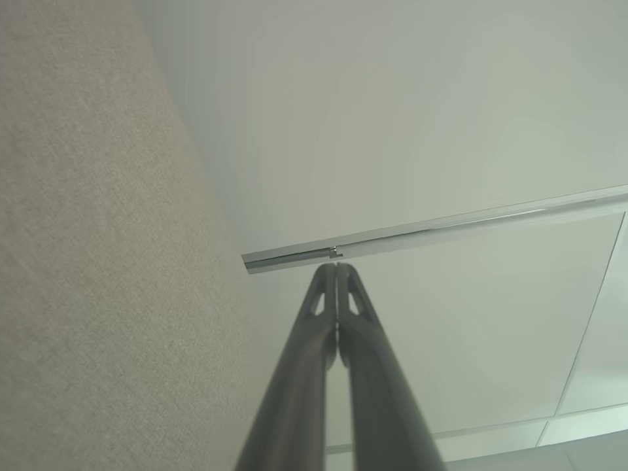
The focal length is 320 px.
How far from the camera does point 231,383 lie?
33.3cm

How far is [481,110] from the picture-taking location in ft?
1.165

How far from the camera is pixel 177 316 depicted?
265 mm

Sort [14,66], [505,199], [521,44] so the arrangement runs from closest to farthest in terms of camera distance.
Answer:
[14,66]
[521,44]
[505,199]

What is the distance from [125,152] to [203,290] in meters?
0.139

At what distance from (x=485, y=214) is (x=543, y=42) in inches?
8.58

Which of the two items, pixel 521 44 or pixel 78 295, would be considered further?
pixel 521 44

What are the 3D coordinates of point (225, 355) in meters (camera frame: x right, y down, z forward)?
(-0.088, 0.120, 0.333)

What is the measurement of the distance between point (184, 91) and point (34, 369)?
0.366 meters

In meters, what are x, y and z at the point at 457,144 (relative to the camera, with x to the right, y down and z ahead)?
(0.175, -0.110, 0.377)

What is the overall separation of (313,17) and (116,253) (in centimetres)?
33.7

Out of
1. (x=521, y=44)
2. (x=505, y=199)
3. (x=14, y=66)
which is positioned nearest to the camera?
(x=14, y=66)

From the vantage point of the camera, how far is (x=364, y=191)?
1.432 feet

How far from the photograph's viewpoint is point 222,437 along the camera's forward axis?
11.66 inches

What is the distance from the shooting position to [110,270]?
0.206m

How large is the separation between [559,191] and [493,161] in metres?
0.120

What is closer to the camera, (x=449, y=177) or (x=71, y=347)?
(x=71, y=347)

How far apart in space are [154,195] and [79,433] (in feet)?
0.535

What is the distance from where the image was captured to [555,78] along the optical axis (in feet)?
1.091

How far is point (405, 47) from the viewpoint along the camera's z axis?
1.120ft

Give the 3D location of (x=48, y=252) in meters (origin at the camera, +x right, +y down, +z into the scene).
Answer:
(-0.133, 0.008, 0.169)

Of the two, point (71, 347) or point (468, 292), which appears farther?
point (468, 292)

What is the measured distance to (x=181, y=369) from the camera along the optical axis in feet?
0.842
